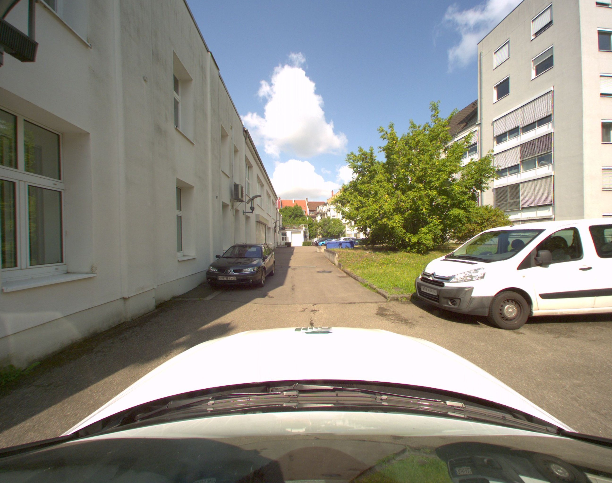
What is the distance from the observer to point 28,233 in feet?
9.11

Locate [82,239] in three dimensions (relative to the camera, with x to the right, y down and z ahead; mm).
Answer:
(-3866, -13, 3893)

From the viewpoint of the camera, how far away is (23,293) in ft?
8.89

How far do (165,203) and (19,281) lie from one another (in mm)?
3189

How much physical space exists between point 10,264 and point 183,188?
4359 millimetres

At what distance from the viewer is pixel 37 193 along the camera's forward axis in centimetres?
288

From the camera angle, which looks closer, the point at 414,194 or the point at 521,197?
the point at 414,194

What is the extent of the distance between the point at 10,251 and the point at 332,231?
58.7 m

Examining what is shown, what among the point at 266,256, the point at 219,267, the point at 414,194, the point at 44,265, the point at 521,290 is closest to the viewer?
the point at 44,265

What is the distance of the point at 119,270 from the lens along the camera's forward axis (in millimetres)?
4450

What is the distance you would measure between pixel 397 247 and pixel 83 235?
14398 millimetres

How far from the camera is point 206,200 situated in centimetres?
843

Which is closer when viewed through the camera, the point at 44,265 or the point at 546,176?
the point at 44,265

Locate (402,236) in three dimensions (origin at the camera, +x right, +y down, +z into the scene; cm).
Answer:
(521, -22, 1295)

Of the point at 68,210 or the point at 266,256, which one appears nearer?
the point at 68,210

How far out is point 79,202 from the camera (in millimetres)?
3816

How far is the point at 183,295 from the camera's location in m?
6.60

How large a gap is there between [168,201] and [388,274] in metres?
7.75

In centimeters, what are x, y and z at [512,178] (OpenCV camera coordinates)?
(1738, -520, 1963)

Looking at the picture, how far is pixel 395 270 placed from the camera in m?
9.70

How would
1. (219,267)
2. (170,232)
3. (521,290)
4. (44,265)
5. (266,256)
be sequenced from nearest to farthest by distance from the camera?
(44,265)
(521,290)
(170,232)
(219,267)
(266,256)

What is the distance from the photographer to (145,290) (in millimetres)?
4945

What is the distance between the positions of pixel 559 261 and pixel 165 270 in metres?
8.43
